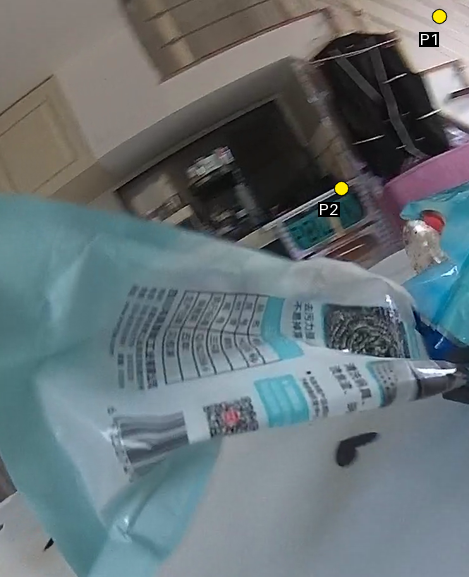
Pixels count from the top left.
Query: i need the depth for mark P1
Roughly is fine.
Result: Mark P1 lies at roughly 6 feet from the camera.
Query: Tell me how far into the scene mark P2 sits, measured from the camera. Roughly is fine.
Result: Mark P2 lies at roughly 7 feet from the camera.
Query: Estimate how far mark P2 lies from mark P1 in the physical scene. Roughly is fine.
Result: A straight line from mark P1 to mark P2 would be 3 feet long.
